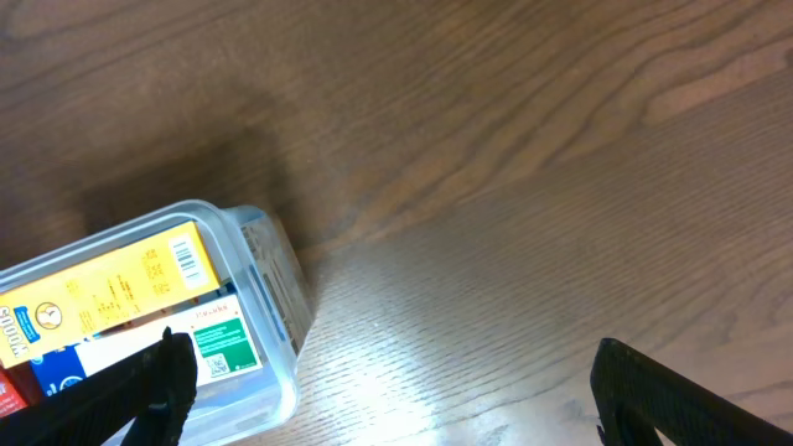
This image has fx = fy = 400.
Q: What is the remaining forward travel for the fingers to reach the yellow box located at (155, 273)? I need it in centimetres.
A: roughly 11.5 cm
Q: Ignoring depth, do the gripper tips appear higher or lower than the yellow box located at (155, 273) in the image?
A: lower
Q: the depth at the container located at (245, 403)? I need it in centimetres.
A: roughly 25.8 cm
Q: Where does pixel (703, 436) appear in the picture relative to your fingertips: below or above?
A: below
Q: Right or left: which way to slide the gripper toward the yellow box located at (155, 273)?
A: left
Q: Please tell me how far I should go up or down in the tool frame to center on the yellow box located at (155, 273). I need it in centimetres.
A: 4.6 cm down
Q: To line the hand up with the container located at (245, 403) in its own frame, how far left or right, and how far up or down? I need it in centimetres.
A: 9.5 cm to the left; 14.3 cm down
